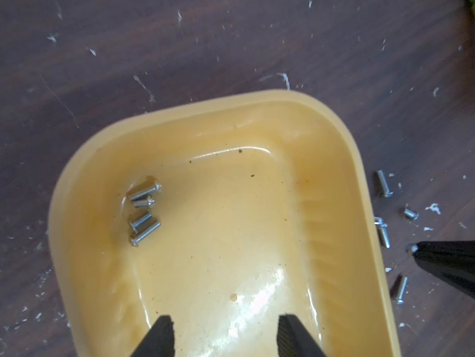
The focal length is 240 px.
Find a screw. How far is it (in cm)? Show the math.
Location: (386, 193)
Edges: (376, 172), (388, 197)
Apparent size = sqrt((388 - 376)**2 + (197 - 172)**2) = 28 px
Real size ~ 2.4 cm
Depth = focal length * real size / apparent size = 240 * 2.4 / 28 = 20.6 cm
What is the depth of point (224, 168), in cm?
18.6
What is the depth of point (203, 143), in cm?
18.0
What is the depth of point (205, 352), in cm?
18.3
